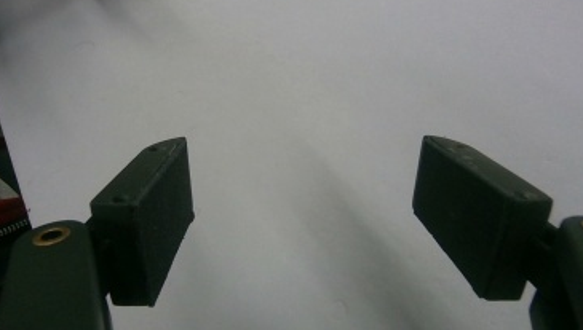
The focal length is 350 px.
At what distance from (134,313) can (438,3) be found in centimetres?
23.0

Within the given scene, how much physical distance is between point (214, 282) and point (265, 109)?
0.312 ft

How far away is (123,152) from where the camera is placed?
0.198m

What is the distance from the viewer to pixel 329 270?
0.464 ft

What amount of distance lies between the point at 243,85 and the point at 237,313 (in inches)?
4.99

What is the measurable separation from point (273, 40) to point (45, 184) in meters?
0.164

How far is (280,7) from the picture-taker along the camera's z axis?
0.237 metres

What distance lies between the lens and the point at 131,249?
7.0cm

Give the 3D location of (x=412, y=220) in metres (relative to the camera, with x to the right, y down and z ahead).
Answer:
(0.050, 0.023, 0.145)

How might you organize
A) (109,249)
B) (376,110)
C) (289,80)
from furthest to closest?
(289,80) > (376,110) > (109,249)

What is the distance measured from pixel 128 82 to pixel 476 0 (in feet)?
0.728

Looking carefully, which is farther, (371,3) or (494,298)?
(371,3)

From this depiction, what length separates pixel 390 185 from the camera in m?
0.155

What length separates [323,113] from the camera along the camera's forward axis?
18.3 centimetres

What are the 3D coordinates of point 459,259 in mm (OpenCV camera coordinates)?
(41, 23, 87)

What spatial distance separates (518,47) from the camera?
0.180m

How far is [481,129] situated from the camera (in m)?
0.160

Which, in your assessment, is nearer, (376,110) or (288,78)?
(376,110)

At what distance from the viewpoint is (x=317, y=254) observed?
14.6 centimetres

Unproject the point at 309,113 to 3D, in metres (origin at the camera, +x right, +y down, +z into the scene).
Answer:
(0.009, -0.027, 0.185)

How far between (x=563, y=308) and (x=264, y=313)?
0.101 meters

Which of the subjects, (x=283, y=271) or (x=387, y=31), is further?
(x=387, y=31)

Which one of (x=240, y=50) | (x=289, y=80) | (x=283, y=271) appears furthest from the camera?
(x=240, y=50)
